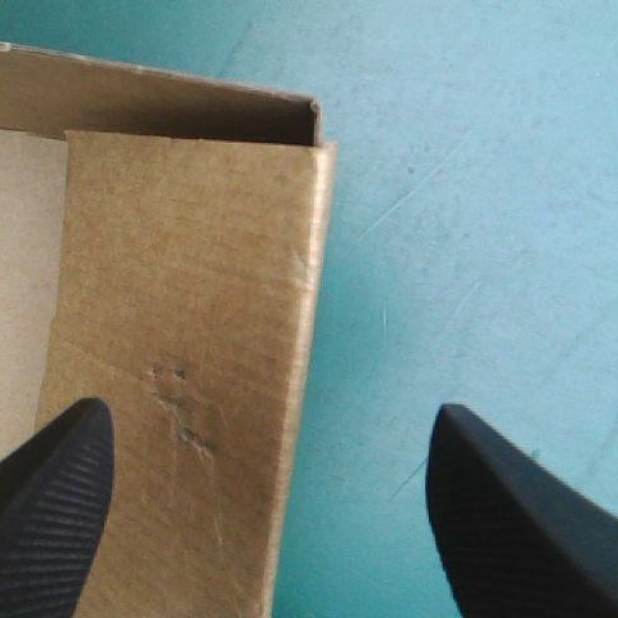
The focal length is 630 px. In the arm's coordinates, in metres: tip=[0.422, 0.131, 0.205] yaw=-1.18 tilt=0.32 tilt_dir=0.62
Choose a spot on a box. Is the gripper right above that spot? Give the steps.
Box: at (5, 269)
Spot straight below the gripper: (289, 349)
Gap right in the picture ≈ -0.109 m
Gap up in the picture ≈ 0.027 m
Picture right, in the arm's axes = (cos(yaw), sin(yaw)) = (cos(-1.18), sin(-1.18)) = (0.381, -0.925)
Picture up, in the arm's axes = (-sin(yaw), cos(yaw)) = (0.925, 0.381)
Move = gap right × picture right + gap up × picture up = -0.109 × (0.381, -0.925) + 0.027 × (0.925, 0.381) = (-0.017, 0.111) m
Goal = tip + move = (0.422, 0.131) + (-0.017, 0.111) = (0.405, 0.242) m
Length of the move = √((-0.017)² + 0.111²) = 0.112 m
Lined up (within 0.02 m)? 0.112 ≥ 0.02, so no
